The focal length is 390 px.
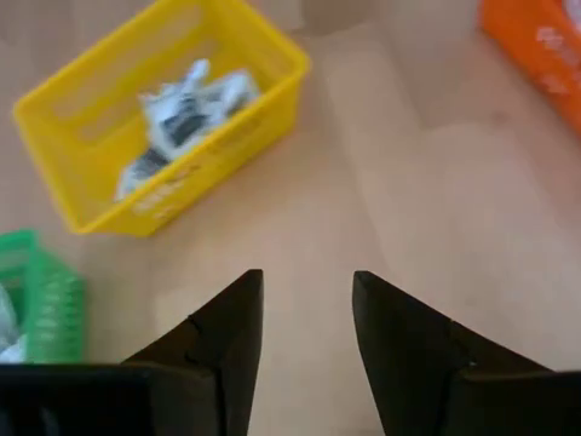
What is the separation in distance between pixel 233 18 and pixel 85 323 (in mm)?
213

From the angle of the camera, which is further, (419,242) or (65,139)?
(65,139)

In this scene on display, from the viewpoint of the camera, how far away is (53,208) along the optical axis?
0.27m

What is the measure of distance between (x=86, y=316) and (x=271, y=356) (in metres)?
0.12

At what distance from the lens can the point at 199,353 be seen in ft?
0.20

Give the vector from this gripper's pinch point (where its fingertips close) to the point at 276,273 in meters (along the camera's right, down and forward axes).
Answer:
(-0.014, 0.012, 0.120)

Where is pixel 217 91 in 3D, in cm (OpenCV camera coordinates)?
(-4.6, -8.0, 24.6)

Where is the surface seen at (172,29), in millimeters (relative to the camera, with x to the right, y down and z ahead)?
(-78, -125, 257)

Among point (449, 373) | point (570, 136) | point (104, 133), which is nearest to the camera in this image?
point (449, 373)

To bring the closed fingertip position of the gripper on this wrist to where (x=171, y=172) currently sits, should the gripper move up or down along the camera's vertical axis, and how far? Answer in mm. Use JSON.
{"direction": "up", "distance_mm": 44}

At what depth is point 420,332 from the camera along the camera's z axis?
0.235 feet

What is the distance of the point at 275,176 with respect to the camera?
252 mm

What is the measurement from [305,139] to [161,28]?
0.12 metres

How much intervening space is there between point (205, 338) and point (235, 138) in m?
0.17

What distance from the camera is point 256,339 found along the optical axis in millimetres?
89

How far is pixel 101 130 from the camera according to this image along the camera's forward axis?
0.898 ft

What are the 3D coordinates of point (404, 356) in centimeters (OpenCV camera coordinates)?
(2.2, 2.7, 7.8)

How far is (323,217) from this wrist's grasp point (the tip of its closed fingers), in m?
0.13

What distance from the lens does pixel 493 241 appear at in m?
0.22

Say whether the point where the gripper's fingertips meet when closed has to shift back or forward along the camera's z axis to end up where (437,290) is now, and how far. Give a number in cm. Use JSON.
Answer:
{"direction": "forward", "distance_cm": 10.2}

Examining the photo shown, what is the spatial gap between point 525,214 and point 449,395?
0.19 meters

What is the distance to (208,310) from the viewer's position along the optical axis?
0.260ft

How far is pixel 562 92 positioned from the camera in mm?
224

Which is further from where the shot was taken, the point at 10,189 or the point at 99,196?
the point at 10,189

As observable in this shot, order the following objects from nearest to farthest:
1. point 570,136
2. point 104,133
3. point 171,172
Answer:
point 171,172, point 570,136, point 104,133

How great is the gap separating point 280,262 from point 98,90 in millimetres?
166
